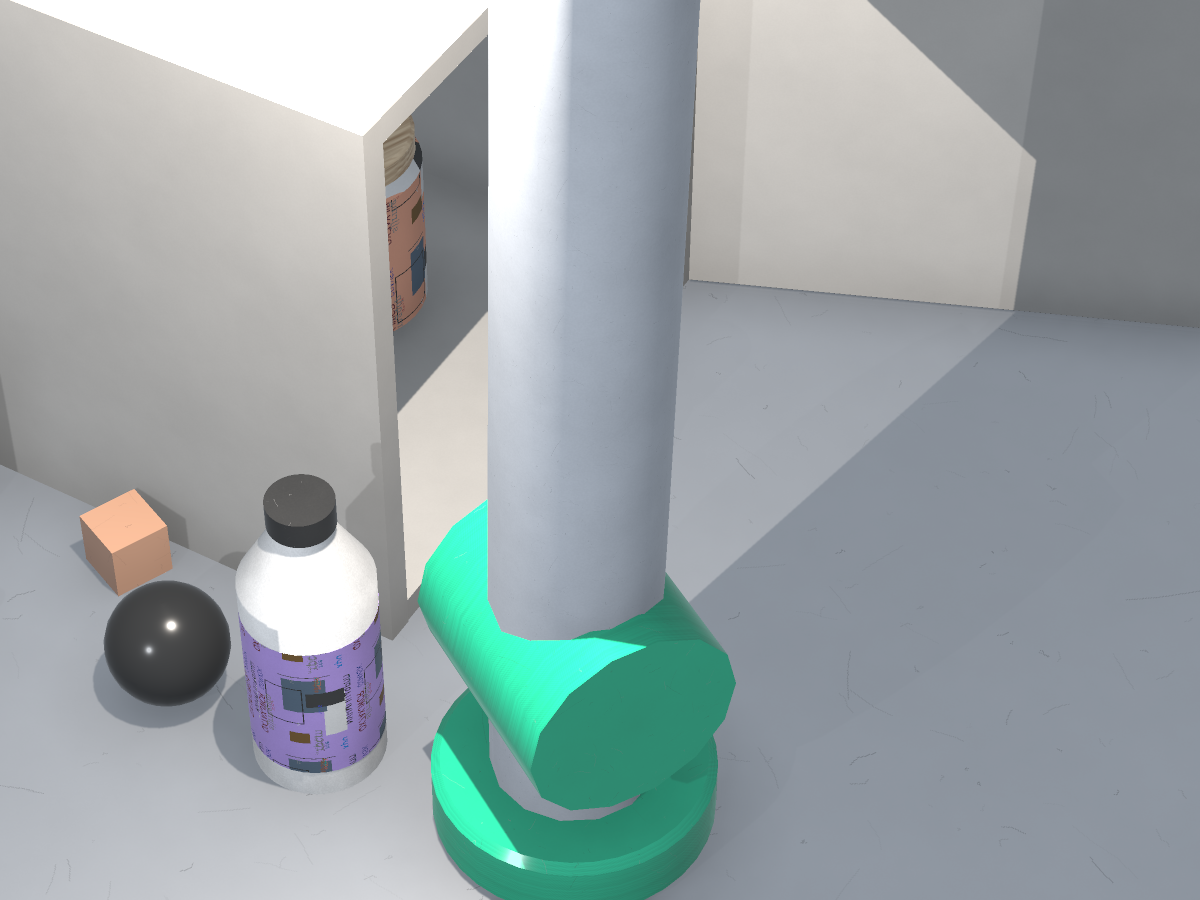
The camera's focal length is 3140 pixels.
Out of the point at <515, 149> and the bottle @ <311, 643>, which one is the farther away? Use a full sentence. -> Looking at the point at <515, 149> and the bottle @ <311, 643>, the one further back is the bottle @ <311, 643>.
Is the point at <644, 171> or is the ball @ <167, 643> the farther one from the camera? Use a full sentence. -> As for the point at <644, 171> and the ball @ <167, 643>, the farther away is the ball @ <167, 643>.
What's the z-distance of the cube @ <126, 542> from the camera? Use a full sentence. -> The distance from the camera to the cube @ <126, 542> is 1.45 metres.
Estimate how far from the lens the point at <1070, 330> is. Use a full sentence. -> From the look of it, the point at <1070, 330> is 1.60 metres from the camera.
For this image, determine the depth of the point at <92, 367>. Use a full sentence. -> The point at <92, 367> is at a depth of 1.44 metres.
